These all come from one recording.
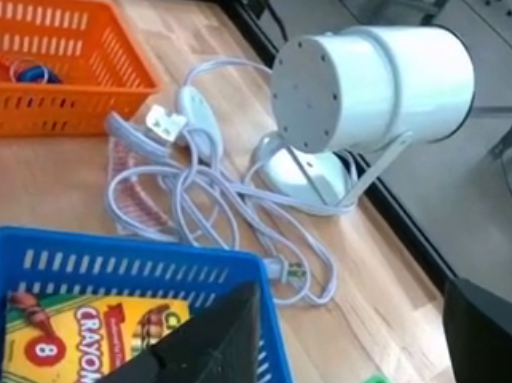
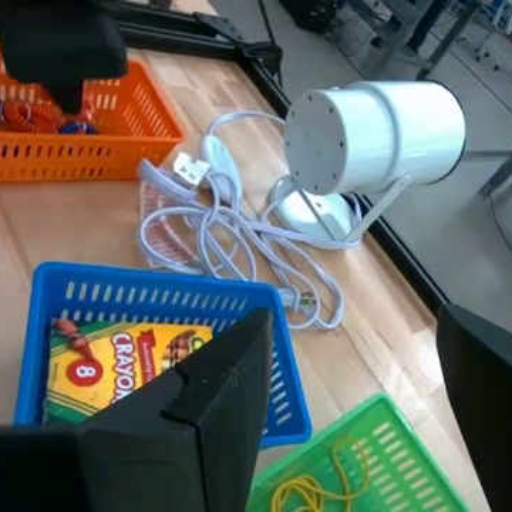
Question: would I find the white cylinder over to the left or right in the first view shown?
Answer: right

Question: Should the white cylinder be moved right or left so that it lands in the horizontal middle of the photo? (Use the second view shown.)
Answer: left

